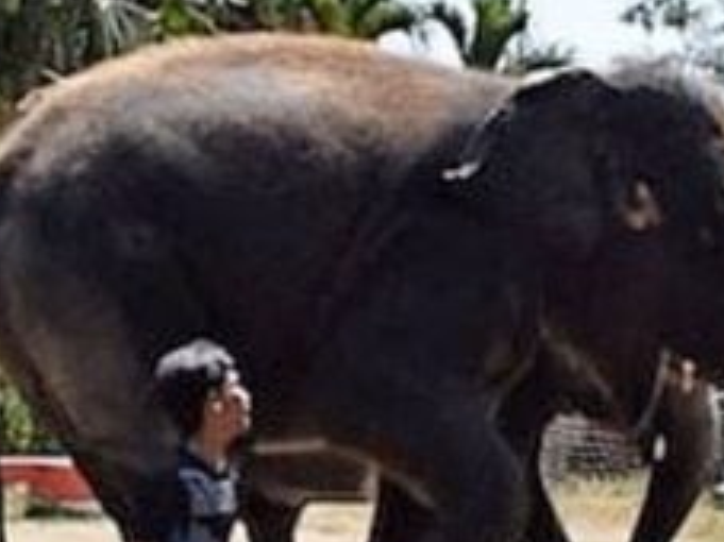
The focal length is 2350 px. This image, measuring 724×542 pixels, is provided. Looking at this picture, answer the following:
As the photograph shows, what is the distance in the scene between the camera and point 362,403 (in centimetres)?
660

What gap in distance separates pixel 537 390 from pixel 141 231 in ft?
4.66

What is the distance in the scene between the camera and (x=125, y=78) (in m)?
7.04

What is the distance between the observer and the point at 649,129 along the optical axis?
275 inches

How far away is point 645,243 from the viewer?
6.95 meters

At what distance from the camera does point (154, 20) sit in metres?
24.8

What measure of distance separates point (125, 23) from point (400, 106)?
17413mm

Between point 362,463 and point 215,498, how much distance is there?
1381mm

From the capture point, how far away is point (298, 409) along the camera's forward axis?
6.77 metres

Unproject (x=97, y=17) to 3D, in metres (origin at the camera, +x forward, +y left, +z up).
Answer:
(23.88, 2.69, 2.58)

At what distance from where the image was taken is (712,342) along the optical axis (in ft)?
22.9

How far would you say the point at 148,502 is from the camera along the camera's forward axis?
19.6ft

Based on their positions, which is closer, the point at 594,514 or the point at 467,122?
the point at 467,122

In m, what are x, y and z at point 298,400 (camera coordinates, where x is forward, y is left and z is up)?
(6.75, 0.18, -0.37)

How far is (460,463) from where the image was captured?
648 cm

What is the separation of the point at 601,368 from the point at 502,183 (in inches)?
26.4

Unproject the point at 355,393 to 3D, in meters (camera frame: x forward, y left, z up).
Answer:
(6.61, 0.02, -0.35)

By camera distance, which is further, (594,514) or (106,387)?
(594,514)

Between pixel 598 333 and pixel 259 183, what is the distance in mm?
1088

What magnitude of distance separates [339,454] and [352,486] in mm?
492

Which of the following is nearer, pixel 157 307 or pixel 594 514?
pixel 157 307
